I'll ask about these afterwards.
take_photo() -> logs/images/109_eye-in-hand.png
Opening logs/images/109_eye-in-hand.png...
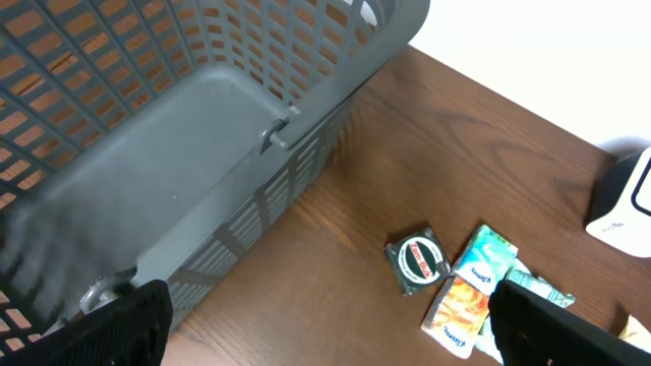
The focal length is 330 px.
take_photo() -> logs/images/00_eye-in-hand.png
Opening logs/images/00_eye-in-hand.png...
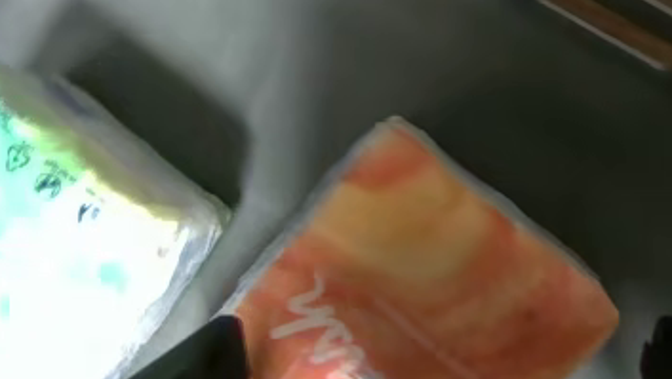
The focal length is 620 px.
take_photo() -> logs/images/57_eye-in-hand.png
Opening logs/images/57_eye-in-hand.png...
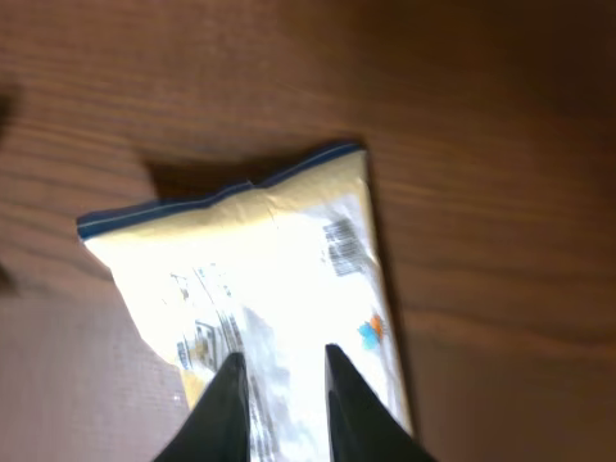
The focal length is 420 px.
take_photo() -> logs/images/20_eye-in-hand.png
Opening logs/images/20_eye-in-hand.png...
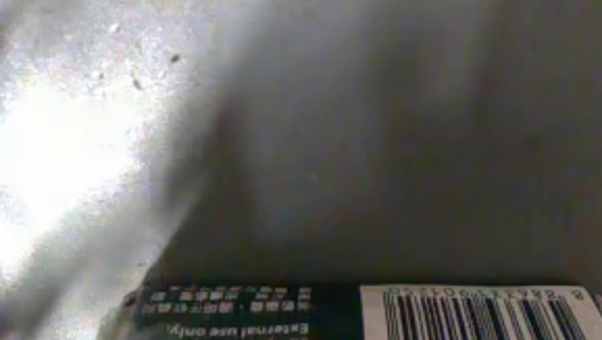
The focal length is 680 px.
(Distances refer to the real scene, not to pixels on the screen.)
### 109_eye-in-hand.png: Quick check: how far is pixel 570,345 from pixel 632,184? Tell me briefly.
Just about 19.1 in.

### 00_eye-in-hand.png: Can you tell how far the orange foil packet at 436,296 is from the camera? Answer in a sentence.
That's 3.9 in.

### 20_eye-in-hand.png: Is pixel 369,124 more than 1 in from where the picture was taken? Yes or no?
Yes.

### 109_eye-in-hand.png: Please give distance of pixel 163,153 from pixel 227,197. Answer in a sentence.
It's about 12.6 in.

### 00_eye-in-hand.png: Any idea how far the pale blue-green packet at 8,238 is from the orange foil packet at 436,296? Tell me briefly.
2.9 in or so.

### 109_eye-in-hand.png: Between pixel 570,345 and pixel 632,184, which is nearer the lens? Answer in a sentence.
Pixel 570,345 is the nearer one.

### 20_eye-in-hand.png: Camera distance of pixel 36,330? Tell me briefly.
Somewhere near 3.7 in.

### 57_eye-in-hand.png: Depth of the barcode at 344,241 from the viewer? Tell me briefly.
8.6 in.

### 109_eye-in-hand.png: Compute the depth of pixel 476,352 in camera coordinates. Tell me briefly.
Approximately 15.3 in.

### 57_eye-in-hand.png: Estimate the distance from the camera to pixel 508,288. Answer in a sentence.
The camera is 9.4 in from pixel 508,288.

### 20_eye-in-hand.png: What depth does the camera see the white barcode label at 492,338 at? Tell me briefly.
Looks like 2.9 in.

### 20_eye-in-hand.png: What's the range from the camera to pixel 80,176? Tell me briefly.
Maybe 3.4 in.

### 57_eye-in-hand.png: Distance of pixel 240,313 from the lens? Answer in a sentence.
It's 8.8 in away.

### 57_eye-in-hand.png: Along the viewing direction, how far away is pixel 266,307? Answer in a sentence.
It's 8.9 in away.

